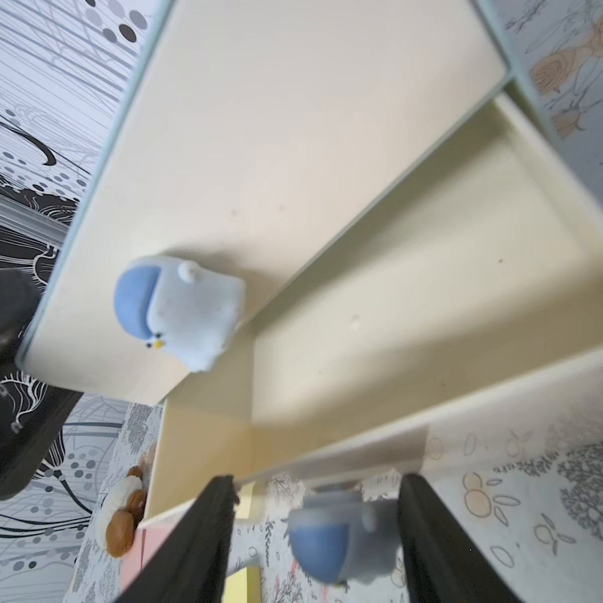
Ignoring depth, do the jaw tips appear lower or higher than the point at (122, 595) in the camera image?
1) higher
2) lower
1
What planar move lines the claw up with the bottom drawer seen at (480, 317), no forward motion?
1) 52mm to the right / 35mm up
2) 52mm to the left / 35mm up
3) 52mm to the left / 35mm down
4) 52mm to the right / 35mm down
1
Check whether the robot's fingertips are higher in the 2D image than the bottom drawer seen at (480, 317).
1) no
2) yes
1
